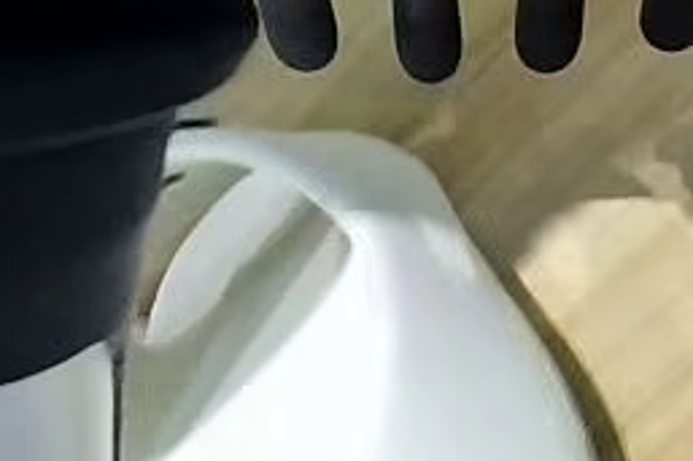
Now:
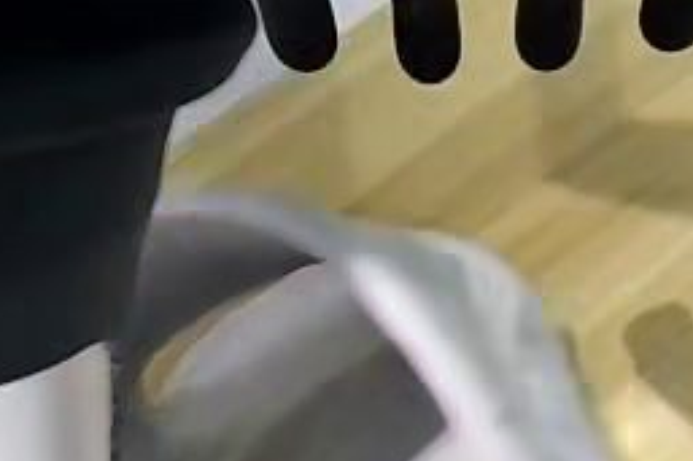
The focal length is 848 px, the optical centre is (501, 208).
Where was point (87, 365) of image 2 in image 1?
on the gripper
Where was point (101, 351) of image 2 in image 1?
on the gripper
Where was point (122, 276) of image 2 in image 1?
on the gripper
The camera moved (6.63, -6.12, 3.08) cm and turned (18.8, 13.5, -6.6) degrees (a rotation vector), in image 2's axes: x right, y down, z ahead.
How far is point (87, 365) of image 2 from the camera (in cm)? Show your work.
In image 1: it moves with the camera, so can't triangulate
Depth by eye ≈ 6.6 cm
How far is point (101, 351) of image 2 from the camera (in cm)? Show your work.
In image 1: it moves with the camera, so can't triangulate
Depth by eye ≈ 6.7 cm
